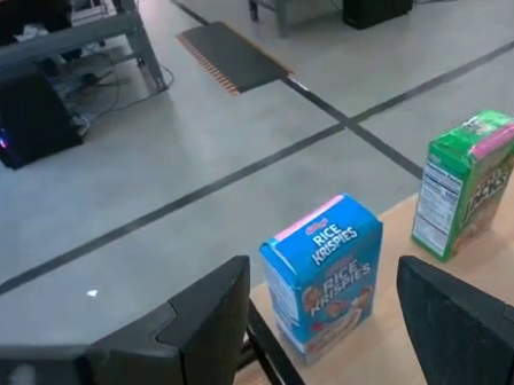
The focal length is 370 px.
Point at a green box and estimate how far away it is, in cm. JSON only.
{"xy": [466, 182], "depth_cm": 27.9}
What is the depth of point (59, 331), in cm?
148.9
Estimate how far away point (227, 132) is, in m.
2.356
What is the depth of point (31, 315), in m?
1.555
